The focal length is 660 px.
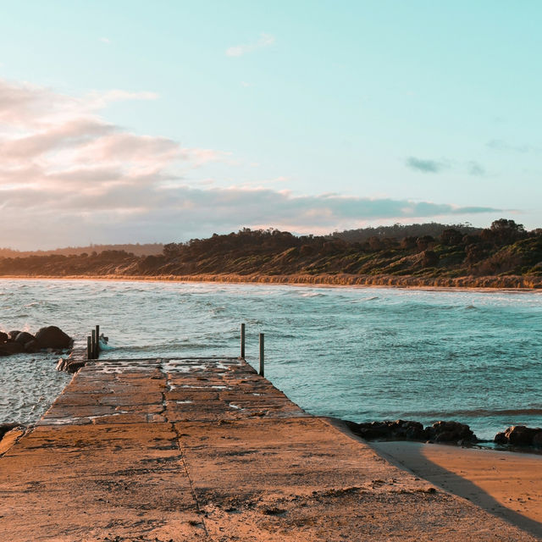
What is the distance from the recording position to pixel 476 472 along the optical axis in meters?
8.15

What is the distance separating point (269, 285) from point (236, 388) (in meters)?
51.5

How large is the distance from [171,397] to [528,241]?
55.4 m

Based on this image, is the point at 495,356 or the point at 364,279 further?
the point at 364,279

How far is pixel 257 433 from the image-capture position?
7.80 metres

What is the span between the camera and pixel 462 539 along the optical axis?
4.32 metres

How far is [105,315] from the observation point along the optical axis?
124 ft

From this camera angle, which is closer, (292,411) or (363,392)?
(292,411)

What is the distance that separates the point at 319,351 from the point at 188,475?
52.2 feet

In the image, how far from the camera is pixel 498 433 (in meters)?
10.3

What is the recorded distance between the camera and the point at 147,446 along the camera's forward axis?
277 inches

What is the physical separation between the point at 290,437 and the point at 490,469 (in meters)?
2.71

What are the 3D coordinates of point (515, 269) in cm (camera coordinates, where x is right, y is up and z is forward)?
(2040, 11, 5519)

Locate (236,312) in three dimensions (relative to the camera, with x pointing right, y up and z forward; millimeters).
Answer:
(-1899, -2274, 36594)

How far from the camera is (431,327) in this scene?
27.5 meters

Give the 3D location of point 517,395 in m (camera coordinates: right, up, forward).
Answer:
(5.42, -2.72, 14.51)

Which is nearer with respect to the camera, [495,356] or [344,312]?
[495,356]

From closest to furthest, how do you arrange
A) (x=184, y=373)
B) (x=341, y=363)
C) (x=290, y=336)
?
(x=184, y=373)
(x=341, y=363)
(x=290, y=336)

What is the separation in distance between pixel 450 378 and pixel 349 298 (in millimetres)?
25882

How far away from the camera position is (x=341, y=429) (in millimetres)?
8336

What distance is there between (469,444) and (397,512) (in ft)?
18.0

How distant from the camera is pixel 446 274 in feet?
192

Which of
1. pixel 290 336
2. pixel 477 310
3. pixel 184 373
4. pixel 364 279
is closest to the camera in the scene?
pixel 184 373
